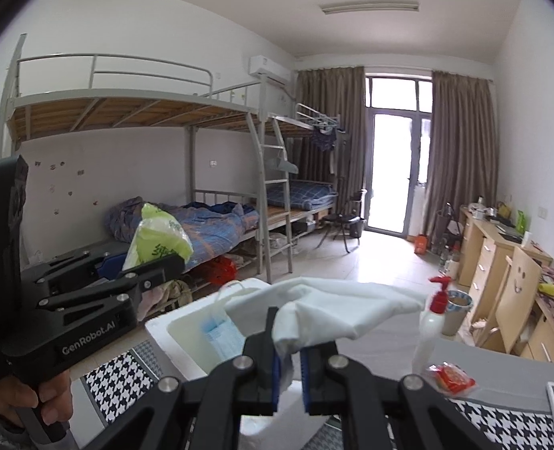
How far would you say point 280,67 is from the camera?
3280 mm

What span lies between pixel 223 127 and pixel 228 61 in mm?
1018

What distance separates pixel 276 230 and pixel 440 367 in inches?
101.29

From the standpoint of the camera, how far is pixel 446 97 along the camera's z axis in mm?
2571

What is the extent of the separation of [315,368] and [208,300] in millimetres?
232

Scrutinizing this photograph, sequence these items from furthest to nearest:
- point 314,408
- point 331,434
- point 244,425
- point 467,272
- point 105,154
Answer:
point 467,272 > point 105,154 > point 331,434 > point 244,425 > point 314,408

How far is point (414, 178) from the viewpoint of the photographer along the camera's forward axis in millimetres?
3286

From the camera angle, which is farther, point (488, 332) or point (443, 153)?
point (443, 153)

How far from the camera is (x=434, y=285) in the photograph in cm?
205.4

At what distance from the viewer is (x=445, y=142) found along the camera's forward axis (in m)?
2.751

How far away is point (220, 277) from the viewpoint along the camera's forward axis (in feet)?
6.313

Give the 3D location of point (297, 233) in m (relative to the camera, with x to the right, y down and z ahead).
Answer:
(0.263, 0.112, 3.204)

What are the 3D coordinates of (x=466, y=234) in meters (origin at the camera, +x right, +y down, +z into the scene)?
(2.052, 0.042, 2.081)

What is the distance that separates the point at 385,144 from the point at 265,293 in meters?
3.956

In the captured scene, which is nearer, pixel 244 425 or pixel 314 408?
pixel 314 408

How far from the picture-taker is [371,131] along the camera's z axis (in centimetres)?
347.7

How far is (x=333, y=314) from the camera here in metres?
0.095

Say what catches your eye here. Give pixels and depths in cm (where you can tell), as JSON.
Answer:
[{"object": "houndstooth worktop", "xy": [489, 415]}, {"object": "white cloth", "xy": [329, 307], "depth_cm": 10.0}]
